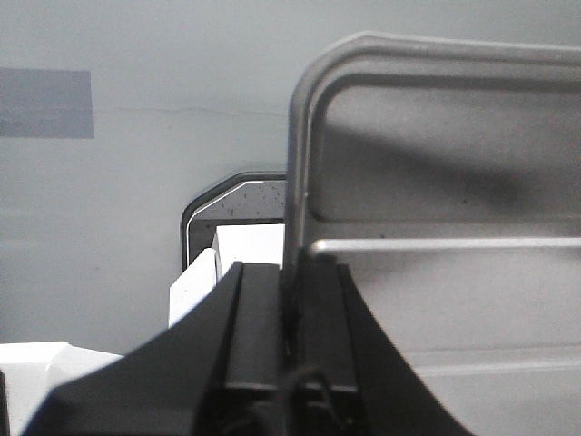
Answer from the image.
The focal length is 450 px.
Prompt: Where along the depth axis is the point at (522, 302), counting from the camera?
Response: 178 mm

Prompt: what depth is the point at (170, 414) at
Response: 63 mm

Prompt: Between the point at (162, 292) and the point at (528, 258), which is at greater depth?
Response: the point at (162, 292)

